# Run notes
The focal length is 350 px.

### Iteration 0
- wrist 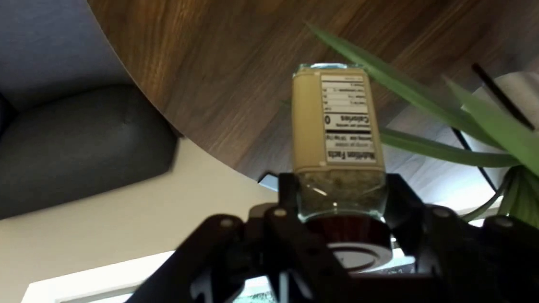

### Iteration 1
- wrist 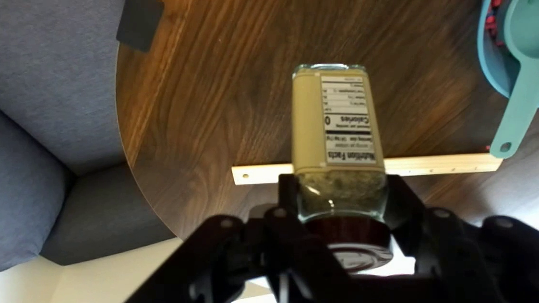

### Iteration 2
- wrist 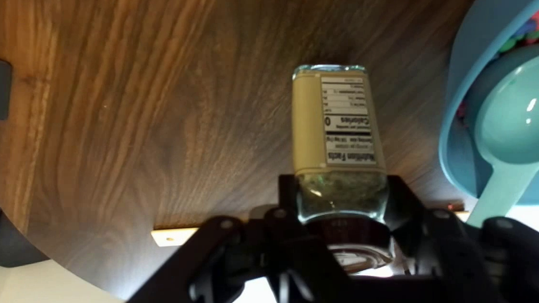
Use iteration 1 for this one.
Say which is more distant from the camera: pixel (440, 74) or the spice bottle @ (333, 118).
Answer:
pixel (440, 74)
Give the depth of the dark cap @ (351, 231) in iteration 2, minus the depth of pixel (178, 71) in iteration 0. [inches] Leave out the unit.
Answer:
-9.8
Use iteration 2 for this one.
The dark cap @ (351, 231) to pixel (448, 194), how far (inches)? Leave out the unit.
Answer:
9.0
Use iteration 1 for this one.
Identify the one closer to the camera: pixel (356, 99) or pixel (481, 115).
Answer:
pixel (356, 99)
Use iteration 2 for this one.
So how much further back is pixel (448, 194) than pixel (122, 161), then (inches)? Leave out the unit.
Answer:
2.4
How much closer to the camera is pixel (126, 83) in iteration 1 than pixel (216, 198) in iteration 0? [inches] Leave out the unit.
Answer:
29.5
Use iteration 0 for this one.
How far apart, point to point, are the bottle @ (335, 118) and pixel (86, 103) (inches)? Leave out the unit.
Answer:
44.0
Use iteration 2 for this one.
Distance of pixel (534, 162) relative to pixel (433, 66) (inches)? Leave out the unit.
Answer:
3.0
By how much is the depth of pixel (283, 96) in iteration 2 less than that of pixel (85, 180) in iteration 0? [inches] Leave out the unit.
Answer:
36.6
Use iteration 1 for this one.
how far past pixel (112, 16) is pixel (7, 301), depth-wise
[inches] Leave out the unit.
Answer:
14.3
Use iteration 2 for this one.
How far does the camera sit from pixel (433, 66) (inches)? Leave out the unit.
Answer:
8.4
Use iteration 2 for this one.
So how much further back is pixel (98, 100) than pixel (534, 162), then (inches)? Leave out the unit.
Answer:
1.5
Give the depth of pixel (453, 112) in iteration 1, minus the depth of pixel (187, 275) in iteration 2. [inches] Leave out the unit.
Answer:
10.5
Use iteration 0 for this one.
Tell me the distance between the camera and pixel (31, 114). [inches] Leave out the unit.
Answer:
44.9
